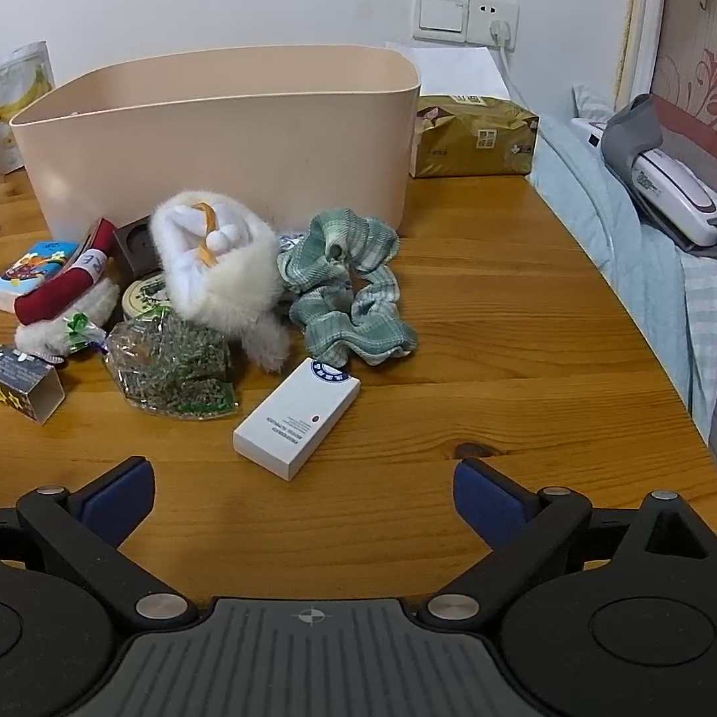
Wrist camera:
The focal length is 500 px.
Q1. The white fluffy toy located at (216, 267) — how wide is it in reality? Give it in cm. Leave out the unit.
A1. 5.8

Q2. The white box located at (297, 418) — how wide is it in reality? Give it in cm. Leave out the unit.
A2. 3.3

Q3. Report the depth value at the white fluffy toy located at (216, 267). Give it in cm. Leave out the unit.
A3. 23.7

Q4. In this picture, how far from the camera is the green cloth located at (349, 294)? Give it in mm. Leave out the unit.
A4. 271

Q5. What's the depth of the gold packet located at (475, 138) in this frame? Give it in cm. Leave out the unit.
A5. 41.2

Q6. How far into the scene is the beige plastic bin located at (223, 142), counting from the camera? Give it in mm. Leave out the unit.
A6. 276

